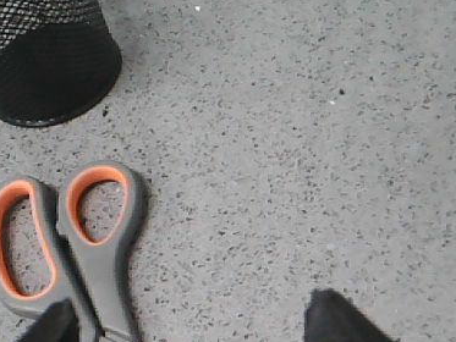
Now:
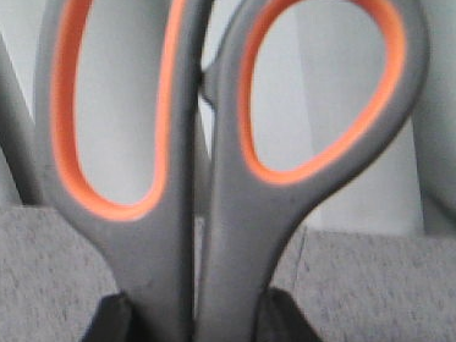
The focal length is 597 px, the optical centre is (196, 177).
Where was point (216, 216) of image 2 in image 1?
moved
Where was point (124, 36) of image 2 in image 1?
out of view
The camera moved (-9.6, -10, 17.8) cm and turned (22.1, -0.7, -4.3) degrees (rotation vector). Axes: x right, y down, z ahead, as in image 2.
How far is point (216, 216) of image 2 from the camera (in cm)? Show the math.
Same point in image 1: it moved, so can't triangulate
Depth by eye ≈ 11.7 cm
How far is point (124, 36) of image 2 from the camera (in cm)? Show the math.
Same point in image 1: out of view, so can't triangulate
Depth by eye ≈ 36.4 cm
